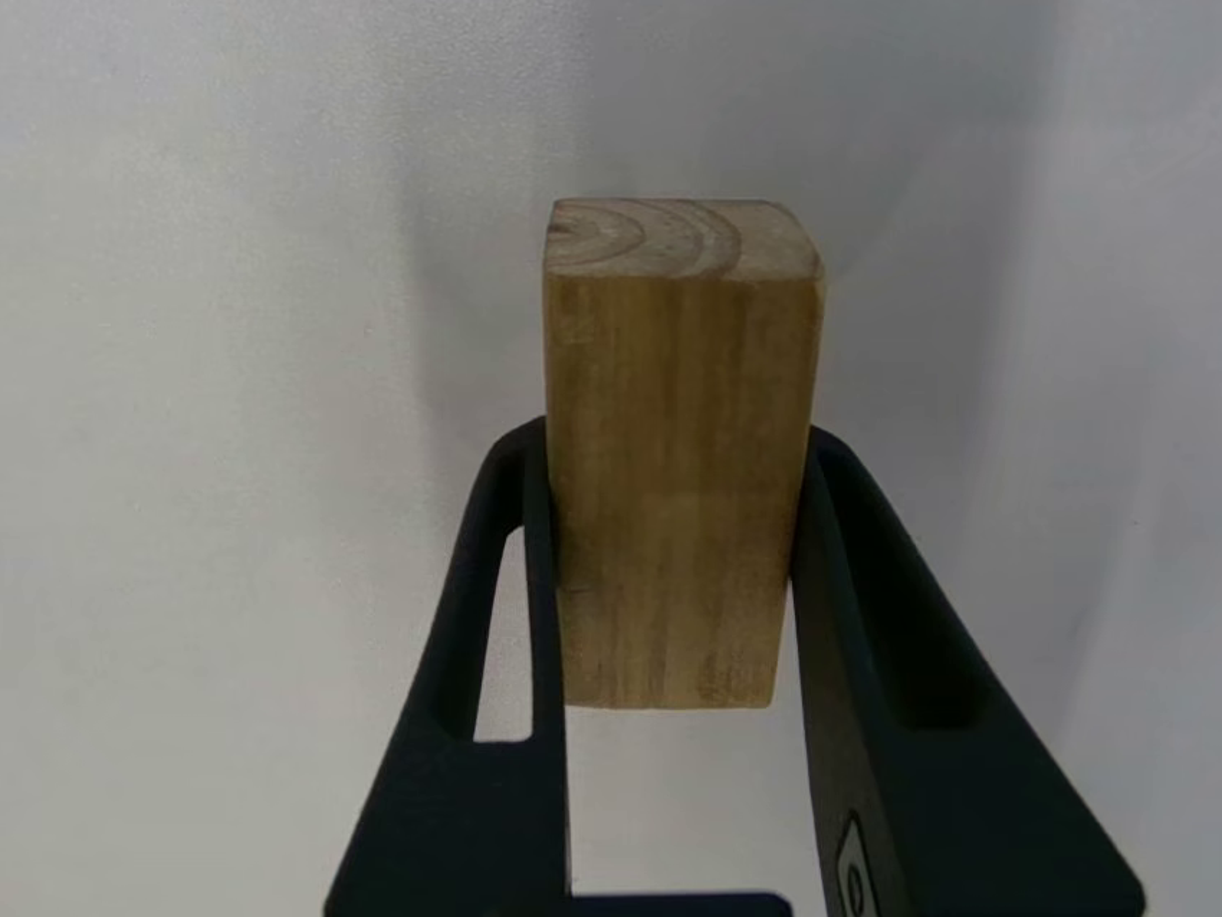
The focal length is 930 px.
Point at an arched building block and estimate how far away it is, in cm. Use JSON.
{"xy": [682, 449], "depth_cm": 10.2}
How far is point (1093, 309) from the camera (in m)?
0.13
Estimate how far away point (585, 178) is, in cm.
12.6
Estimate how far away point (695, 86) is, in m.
0.12
